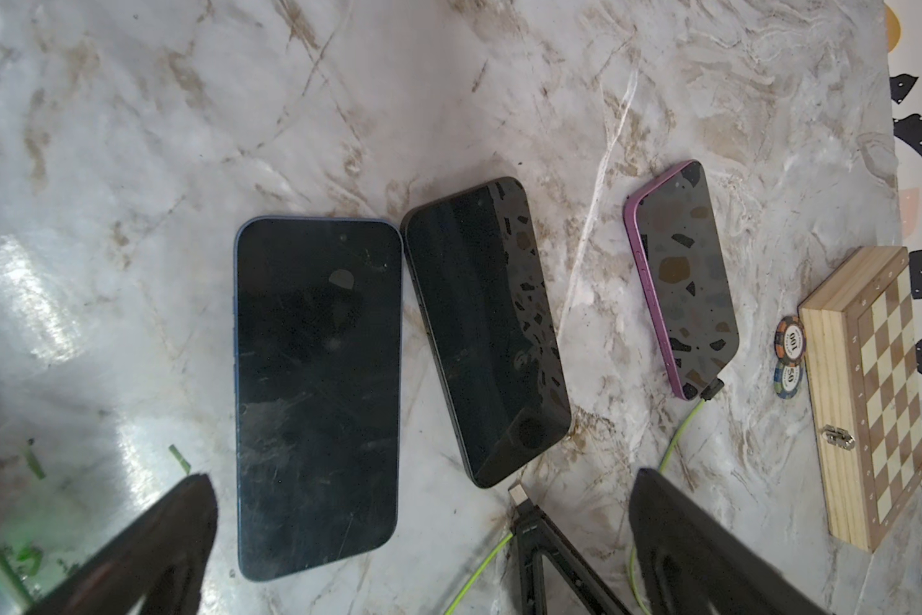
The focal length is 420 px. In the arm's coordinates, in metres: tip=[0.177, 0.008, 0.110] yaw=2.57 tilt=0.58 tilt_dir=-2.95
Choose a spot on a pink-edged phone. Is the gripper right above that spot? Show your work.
Pink-edged phone: at (668, 210)
Where the gripper would land: (328, 366)
Offset right in the picture ~ 0.213 m
Offset up in the picture ~ 0.064 m
Picture right, in the arm's axes = (cos(yaw), sin(yaw)) = (cos(2.57), sin(2.57)) = (-0.841, 0.541)
Picture up, in the arm's axes = (-sin(yaw), cos(yaw)) = (-0.541, -0.841)
Move = offset right * picture right + offset up * picture up = 0.213 * (-0.841, 0.541) + 0.064 * (-0.541, -0.841) = (-0.214, 0.061) m
Target = tip + move = (0.177, 0.008) + (-0.214, 0.061) = (-0.037, 0.069) m
Length of the move = sqrt((-0.214)**2 + 0.061**2) = 0.223 m
Lined up (within 0.02 m)? 0.223 >= 0.02, so no
